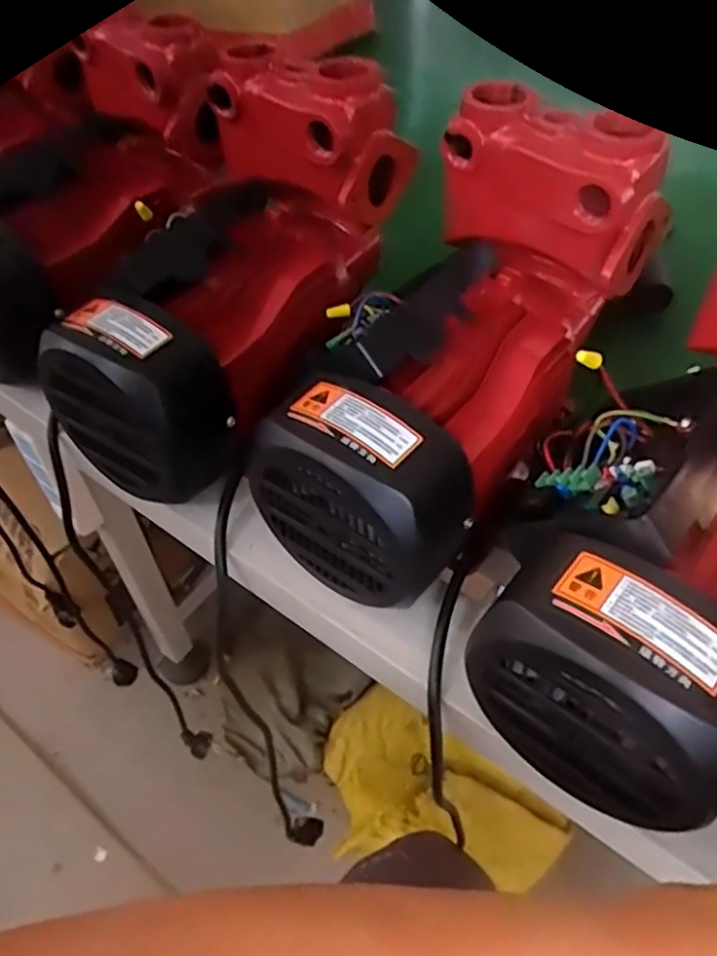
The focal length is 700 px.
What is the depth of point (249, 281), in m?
0.398
